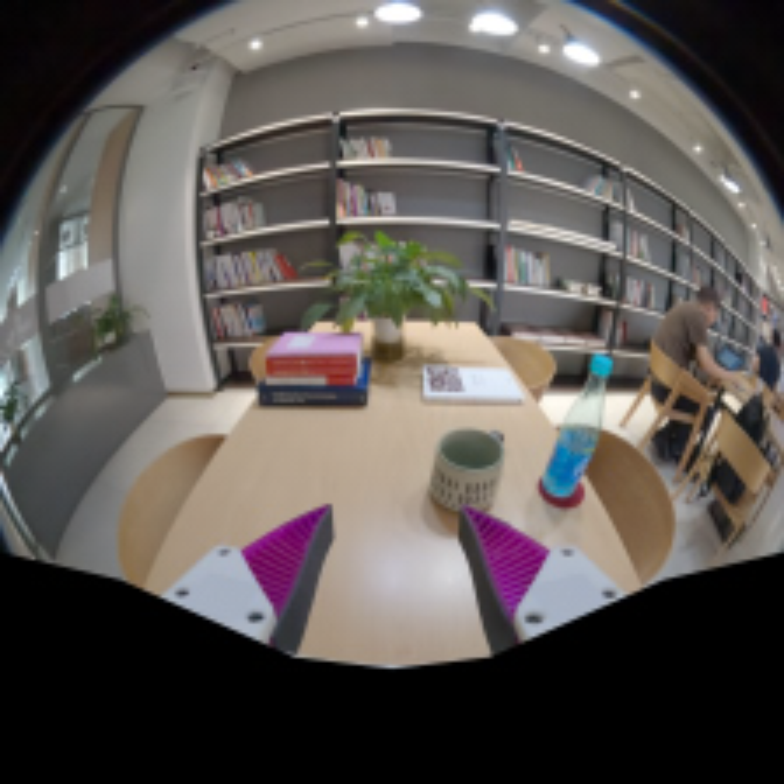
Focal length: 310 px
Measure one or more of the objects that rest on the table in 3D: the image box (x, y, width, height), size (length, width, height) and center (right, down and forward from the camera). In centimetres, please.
1. green ceramic mug: [430, 430, 74, 81], [9.9, 9.5, 9.2], [10.8, 11.7, 41.9] cm

